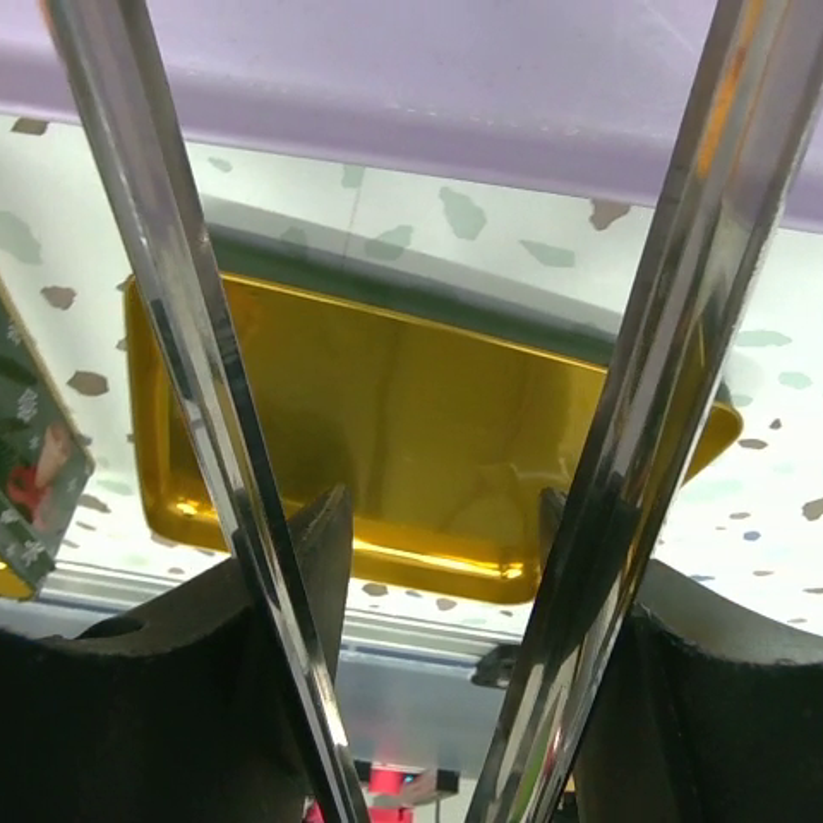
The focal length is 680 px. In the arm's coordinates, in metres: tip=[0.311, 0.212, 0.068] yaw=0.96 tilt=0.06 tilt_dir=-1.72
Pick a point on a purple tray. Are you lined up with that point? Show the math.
Purple tray: pixel (549, 95)
Where the gripper would land: (458, 317)
Offset right in the picture ~ 0.017 m
Offset up in the picture ~ 0.064 m
Picture right, in the arm's axes = (cos(yaw), sin(yaw)) = (cos(0.96), sin(0.96)) = (0.574, 0.819)
Picture up, in the arm's axes = (-sin(yaw), cos(yaw)) = (-0.819, 0.574)
Move = offset right * picture right + offset up * picture up = 0.017 * (0.574, 0.819) + 0.064 * (-0.819, 0.574) = (-0.043, 0.051) m
Target = tip + move = (0.311, 0.212) + (-0.043, 0.051) = (0.268, 0.263) m
Distance to move = sqrt((-0.043)**2 + 0.051**2) = 0.067 m
Lined up (within 0.02 m)? 0.067 >= 0.02, so no
